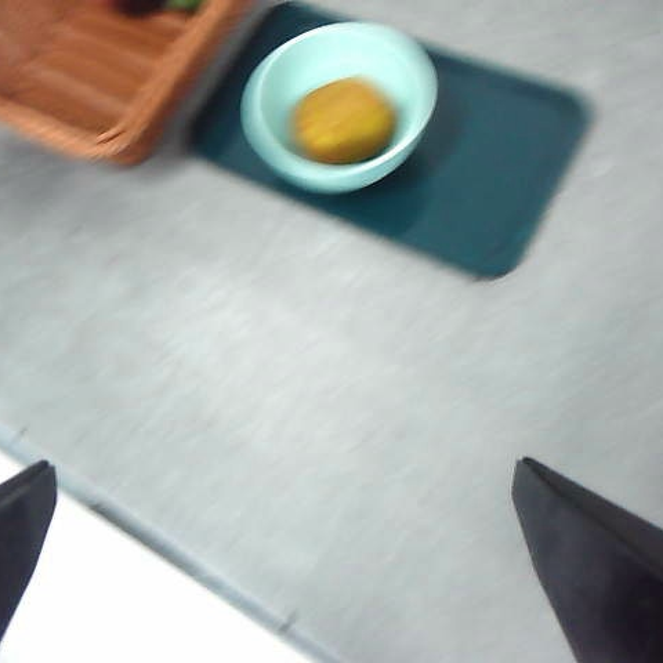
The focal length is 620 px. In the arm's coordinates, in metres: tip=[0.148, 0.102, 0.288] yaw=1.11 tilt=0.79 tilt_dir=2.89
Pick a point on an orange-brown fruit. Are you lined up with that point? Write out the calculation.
Orange-brown fruit: at (343, 120)
Spot straight below the gripper: (377, 556)
Offset right in the image ≈ -0.005 m
Offset up in the image ≈ 0.270 m
Image right, in the arm's axes = (cos(yaw), sin(yaw)) = (cos(1.11), sin(1.11)) = (0.445, 0.896)
Image up, in the arm's axes = (-sin(yaw), cos(yaw)) = (-0.896, 0.445)
Move = offset right · image right + offset up · image up = -0.005 · (0.445, 0.896) + 0.270 · (-0.896, 0.445) = (-0.244, 0.116) m
Goal = tip + move = (0.148, 0.102) + (-0.244, 0.116) = (-0.096, 0.218) m
Length of the move = √((-0.244)² + 0.116²) = 0.270 m
Lined up (within 0.02 m)? 0.270 ≥ 0.02, so no
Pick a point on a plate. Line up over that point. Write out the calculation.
Plate: at (493, 166)
Spot straight below the gripper: (377, 556)
Offset right in the image ≈ 0.095 m
Offset up in the image ≈ 0.257 m
Image right, in the arm's axes = (cos(yaw), sin(yaw)) = (cos(1.11), sin(1.11)) = (0.445, 0.896)
Image up, in the arm's axes = (-sin(yaw), cos(yaw)) = (-0.896, 0.445)
Move = offset right · image right + offset up · image up = 0.095 · (0.445, 0.896) + 0.257 · (-0.896, 0.445) = (-0.188, 0.199) m
Goal = tip + move = (0.148, 0.102) + (-0.188, 0.199) = (-0.040, 0.301) m
Length of the move = √((-0.188)² + 0.199²) = 0.274 m
Lined up to begin with (within 0.02 m)? 0.274 ≥ 0.02, so no
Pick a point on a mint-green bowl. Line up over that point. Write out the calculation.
Mint-green bowl: at (274, 95)
Spot straight below the gripper: (377, 556)
Offset right in the image ≈ -0.052 m
Offset up in the image ≈ 0.299 m
Image right, in the arm's axes = (cos(yaw), sin(yaw)) = (cos(1.11), sin(1.11)) = (0.445, 0.896)
Image up, in the arm's axes = (-sin(yaw), cos(yaw)) = (-0.896, 0.445)
Move = offset right · image right + offset up · image up = -0.052 · (0.445, 0.896) + 0.299 · (-0.896, 0.445) = (-0.291, 0.086) m
Goal = tip + move = (0.148, 0.102) + (-0.291, 0.086) = (-0.143, 0.188) m
Length of the move = √((-0.291)² + 0.086²) = 0.303 m
Lined up to begin with (within 0.02 m)? 0.303 ≥ 0.02, so no
